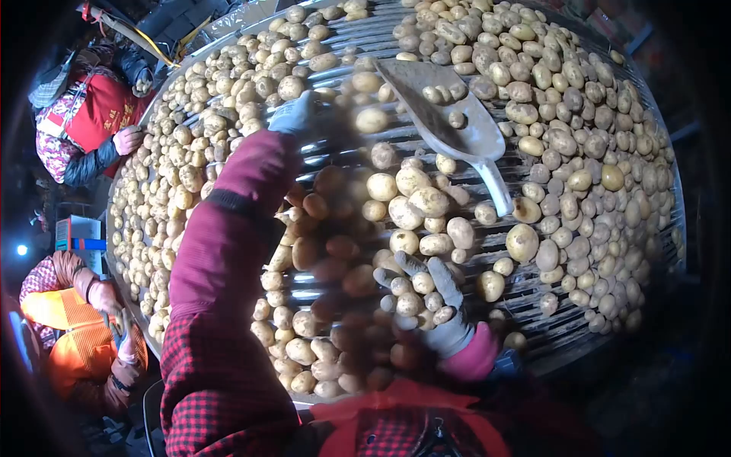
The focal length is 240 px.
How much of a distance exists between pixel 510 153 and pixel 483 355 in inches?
13.56

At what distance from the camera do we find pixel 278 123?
306 millimetres

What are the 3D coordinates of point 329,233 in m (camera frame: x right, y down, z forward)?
(-0.048, 0.004, 0.377)

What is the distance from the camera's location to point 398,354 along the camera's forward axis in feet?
1.120

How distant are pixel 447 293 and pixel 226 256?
0.839 feet

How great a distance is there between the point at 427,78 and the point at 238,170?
1.226 feet

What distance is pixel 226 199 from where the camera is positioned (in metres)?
0.230

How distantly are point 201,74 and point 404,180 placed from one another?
2.304 feet

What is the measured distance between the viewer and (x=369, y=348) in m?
0.362

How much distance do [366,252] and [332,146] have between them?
202 millimetres

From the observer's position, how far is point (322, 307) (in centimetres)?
37.5

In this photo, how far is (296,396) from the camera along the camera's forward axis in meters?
0.370

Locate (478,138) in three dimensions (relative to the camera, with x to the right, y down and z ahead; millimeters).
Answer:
(209, -165, 354)

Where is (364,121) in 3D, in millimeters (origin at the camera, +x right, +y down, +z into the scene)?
(8, -189, 372)

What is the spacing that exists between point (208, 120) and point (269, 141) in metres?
0.292

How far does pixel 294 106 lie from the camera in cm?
31.7

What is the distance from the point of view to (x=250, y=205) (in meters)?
0.243

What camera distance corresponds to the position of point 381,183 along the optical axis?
353mm
